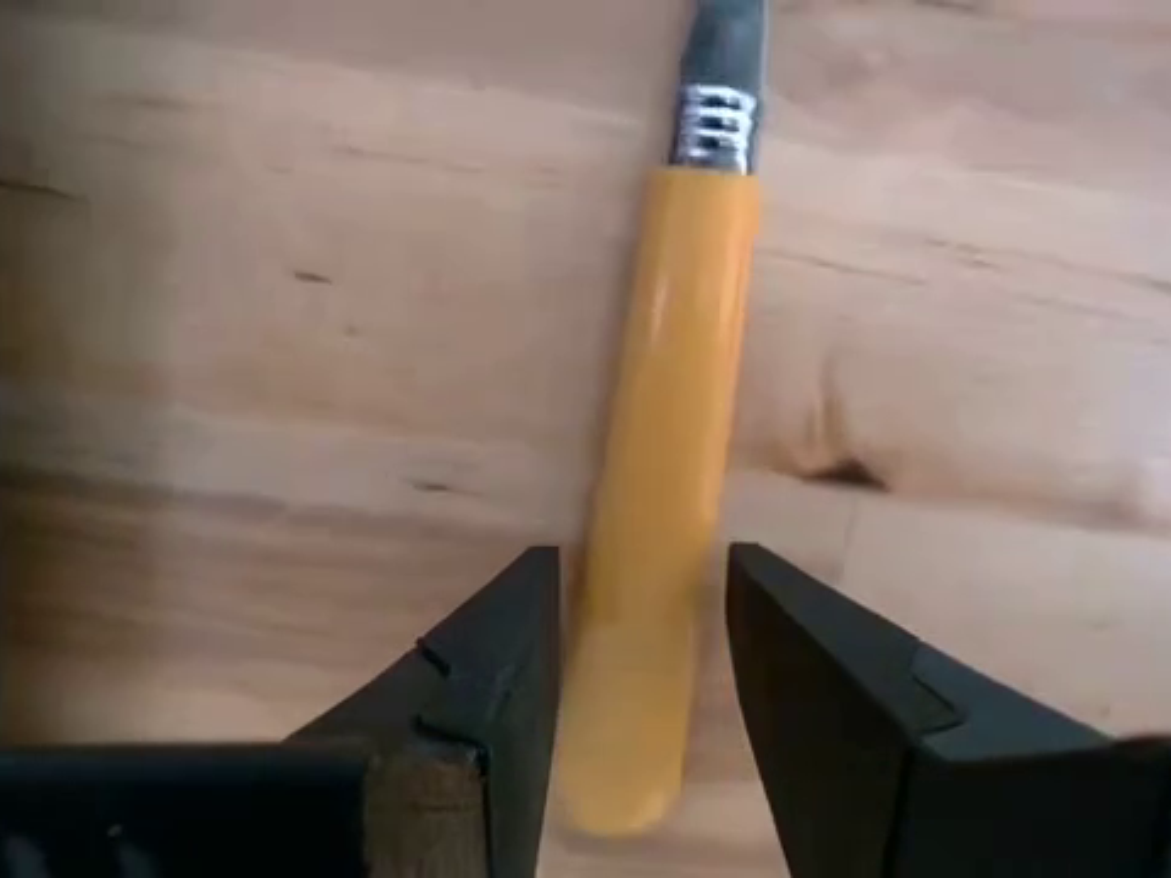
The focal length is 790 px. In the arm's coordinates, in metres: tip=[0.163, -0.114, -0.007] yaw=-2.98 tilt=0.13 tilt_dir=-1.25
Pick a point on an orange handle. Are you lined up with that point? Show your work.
Orange handle: at (667, 418)
Spot straight below the gripper: (654, 566)
Error right in the image ≈ 0.001 m
Error up in the image ≈ 0.021 m
Image right, in the arm's axes = (cos(yaw), sin(yaw)) = (cos(-2.98), sin(-2.98)) = (-0.987, -0.161)
Image up, in the arm's axes = (-sin(yaw), cos(yaw)) = (0.161, -0.987)
Move = error right * image right + error up * image up = 0.001 * (-0.987, -0.161) + 0.021 * (0.161, -0.987) = (0.002, -0.021) m
New position = tip + move = (0.163, -0.114) + (0.002, -0.021) = (0.165, -0.135) m
Length of the move = sqrt(0.002^2 + (-0.021)^2) = 0.021 m
Lined up (within 0.02 m)? 0.021 >= 0.02, so no
